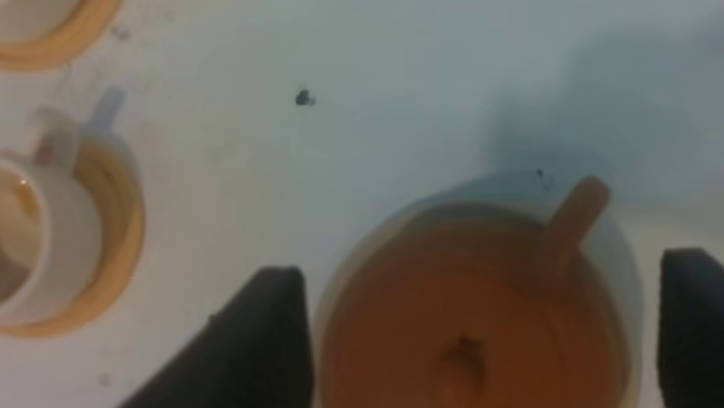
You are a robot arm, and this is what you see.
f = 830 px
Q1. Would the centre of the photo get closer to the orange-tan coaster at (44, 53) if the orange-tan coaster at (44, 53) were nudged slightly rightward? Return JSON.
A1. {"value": "yes"}

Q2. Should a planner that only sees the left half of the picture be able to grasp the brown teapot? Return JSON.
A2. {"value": "no"}

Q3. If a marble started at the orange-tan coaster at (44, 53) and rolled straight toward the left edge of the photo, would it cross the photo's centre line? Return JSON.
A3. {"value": "no"}

